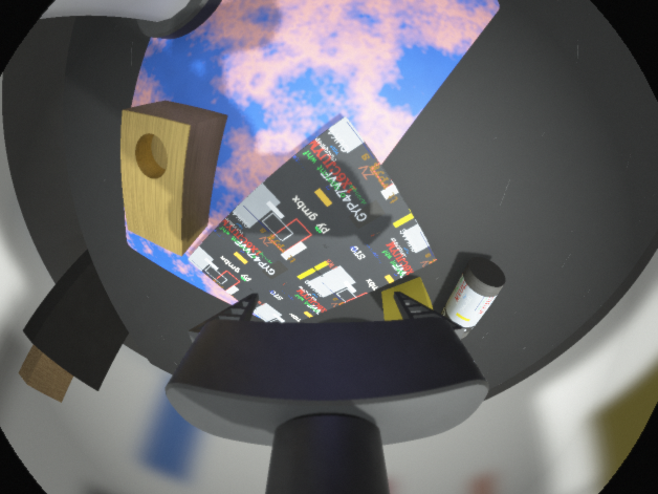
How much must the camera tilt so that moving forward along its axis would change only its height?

37°

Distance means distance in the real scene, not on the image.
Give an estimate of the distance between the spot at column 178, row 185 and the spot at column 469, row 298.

0.285 metres

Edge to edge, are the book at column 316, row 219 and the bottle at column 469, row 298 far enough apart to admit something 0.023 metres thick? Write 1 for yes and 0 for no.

1

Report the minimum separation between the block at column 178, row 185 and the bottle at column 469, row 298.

0.265 metres

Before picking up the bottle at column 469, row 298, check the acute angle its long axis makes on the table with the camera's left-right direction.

88°

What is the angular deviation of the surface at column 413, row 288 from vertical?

0°

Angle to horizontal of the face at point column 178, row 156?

0°

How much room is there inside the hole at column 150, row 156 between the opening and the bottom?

0.020 metres

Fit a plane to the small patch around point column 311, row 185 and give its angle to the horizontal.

0°

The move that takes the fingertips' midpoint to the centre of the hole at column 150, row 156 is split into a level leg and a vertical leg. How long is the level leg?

0.171 metres

